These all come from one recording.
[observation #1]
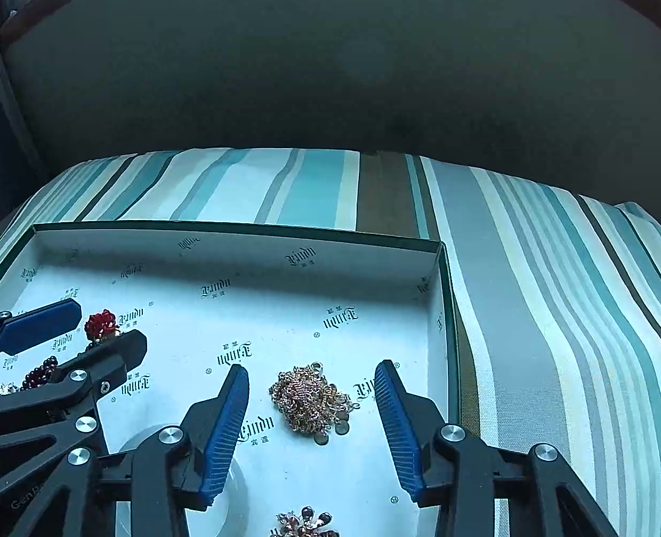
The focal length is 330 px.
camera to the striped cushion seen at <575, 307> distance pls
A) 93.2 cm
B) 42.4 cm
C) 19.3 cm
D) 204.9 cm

C) 19.3 cm

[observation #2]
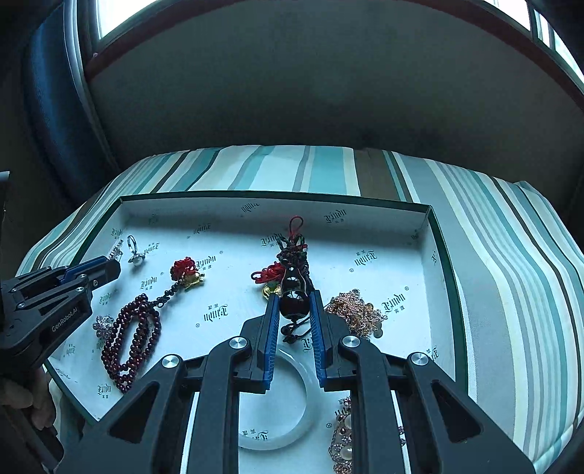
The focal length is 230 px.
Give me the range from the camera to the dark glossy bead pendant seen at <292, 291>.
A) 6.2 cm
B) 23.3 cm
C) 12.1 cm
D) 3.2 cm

C) 12.1 cm

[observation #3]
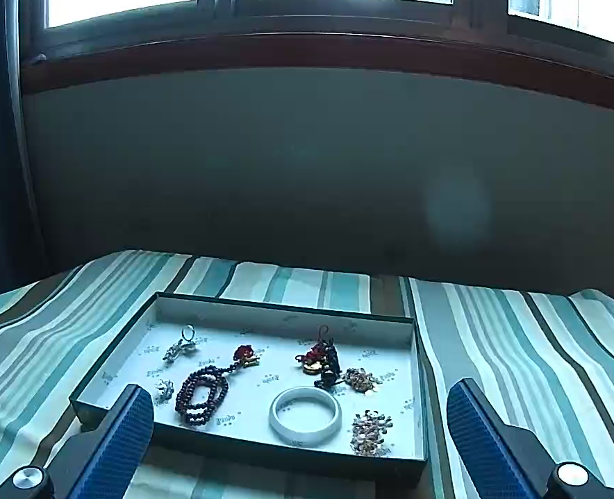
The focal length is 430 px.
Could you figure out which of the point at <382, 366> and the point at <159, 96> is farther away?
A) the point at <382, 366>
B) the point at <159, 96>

B) the point at <159, 96>

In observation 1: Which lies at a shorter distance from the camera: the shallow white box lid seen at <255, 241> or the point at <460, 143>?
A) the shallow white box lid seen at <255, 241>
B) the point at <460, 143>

A) the shallow white box lid seen at <255, 241>

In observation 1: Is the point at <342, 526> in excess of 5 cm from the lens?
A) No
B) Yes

B) Yes

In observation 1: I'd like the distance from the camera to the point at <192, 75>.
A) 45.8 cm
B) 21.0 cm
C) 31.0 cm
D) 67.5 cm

A) 45.8 cm

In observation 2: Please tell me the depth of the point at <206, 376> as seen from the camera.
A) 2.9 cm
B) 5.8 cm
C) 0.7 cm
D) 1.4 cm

B) 5.8 cm

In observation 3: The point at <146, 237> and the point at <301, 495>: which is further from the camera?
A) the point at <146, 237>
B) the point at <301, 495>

A) the point at <146, 237>

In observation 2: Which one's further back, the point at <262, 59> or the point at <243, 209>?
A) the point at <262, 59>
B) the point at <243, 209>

A) the point at <262, 59>

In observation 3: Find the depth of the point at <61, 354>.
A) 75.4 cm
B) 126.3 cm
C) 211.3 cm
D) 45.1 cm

D) 45.1 cm

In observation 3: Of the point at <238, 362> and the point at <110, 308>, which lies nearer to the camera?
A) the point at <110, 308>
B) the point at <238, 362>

B) the point at <238, 362>

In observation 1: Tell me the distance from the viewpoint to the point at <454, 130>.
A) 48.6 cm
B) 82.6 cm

A) 48.6 cm

